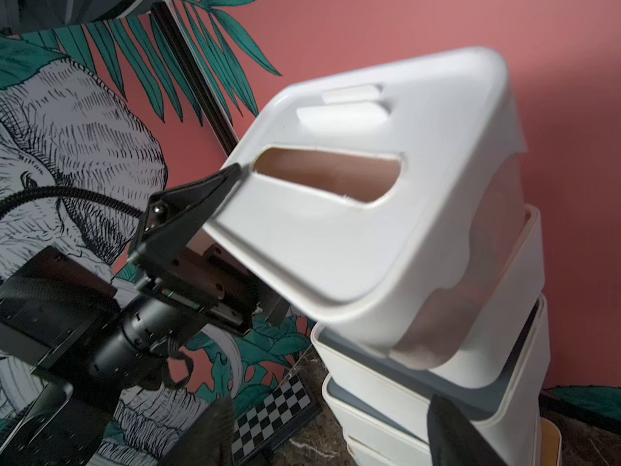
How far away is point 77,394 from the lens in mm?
228

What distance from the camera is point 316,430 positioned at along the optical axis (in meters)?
0.711

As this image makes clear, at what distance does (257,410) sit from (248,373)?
109 mm

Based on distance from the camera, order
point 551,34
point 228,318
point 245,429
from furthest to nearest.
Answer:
point 245,429
point 551,34
point 228,318

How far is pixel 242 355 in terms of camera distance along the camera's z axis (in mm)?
868

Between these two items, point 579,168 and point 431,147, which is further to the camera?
point 579,168

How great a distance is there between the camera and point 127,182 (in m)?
0.674

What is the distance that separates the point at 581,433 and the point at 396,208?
669 mm

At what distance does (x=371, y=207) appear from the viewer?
124 mm

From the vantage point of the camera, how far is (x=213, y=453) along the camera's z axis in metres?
0.077

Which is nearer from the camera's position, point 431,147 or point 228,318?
point 431,147

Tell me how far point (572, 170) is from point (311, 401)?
700 mm

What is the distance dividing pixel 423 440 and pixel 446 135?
0.716 ft

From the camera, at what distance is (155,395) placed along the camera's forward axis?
2.340ft

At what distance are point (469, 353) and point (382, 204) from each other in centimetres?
10.6

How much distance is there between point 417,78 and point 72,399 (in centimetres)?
31.0

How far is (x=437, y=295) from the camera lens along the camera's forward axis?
11.8 centimetres

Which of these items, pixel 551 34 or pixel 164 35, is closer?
pixel 551 34

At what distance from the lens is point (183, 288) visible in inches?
8.36

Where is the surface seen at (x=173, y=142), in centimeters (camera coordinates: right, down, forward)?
(-32.8, -20.1, 73.4)

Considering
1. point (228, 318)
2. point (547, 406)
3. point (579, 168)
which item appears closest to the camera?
point (228, 318)

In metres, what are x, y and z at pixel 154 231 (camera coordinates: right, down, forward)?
(-0.103, -0.001, 0.202)

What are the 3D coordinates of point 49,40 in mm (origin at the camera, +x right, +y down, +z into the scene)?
(-487, -336, 590)
